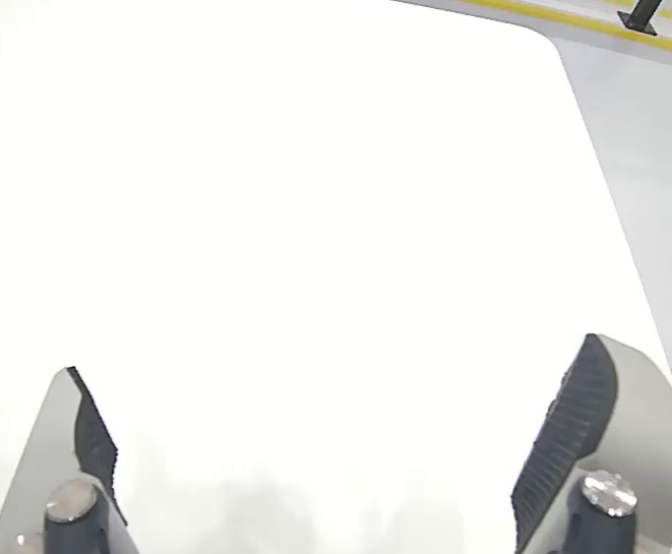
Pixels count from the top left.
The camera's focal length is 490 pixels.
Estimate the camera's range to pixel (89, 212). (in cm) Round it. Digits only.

25

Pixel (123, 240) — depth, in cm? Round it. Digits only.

24

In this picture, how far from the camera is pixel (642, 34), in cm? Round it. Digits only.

208

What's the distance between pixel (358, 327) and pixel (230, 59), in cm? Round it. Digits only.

23

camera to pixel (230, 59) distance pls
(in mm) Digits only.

349

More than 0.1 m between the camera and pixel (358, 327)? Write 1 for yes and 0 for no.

1

